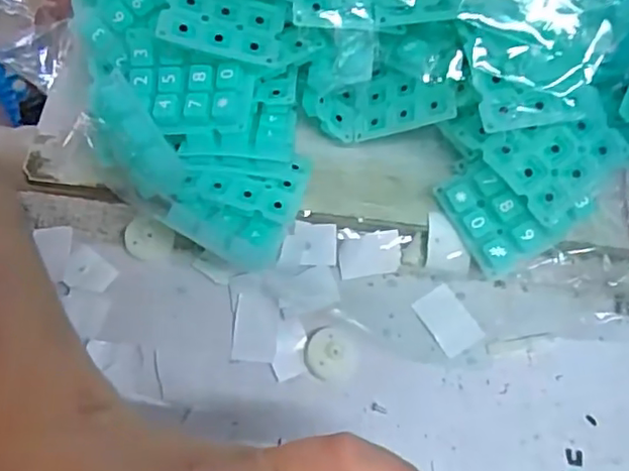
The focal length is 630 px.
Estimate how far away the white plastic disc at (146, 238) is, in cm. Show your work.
Endpoints: (123, 237), (175, 237)
Real span ≈ 2.5 cm
Apparent span = 175 − 123 = 52 px
Depth = focal length × real span ÷ apparent span = 630 × 2.5 ÷ 52 = 30.3 cm
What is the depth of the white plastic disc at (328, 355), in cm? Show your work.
Endpoints: (331, 327), (331, 383)
Real span ≈ 2.5 cm
Apparent span = 383 − 327 = 56 px
Depth = focal length × real span ÷ apparent span = 630 × 2.5 ÷ 56 = 28.1 cm
